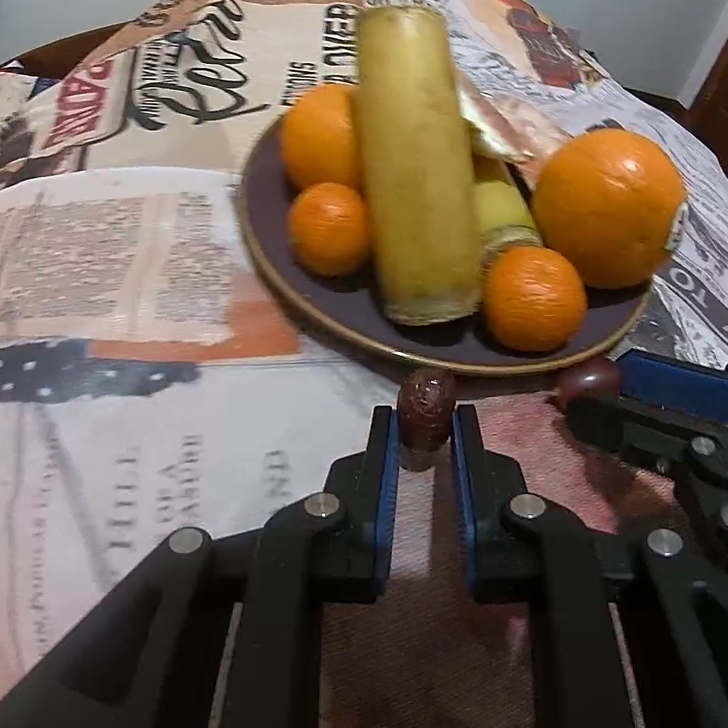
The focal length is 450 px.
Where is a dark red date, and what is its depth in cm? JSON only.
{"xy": [425, 413], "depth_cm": 11.0}
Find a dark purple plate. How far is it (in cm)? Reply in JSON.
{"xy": [271, 217], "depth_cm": 16.7}
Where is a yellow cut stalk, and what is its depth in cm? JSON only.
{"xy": [420, 166], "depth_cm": 12.7}
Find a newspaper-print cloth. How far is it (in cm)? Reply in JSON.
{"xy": [64, 275], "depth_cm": 13.1}
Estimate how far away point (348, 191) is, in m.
0.149
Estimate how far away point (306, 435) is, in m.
0.128
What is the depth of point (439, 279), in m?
0.135
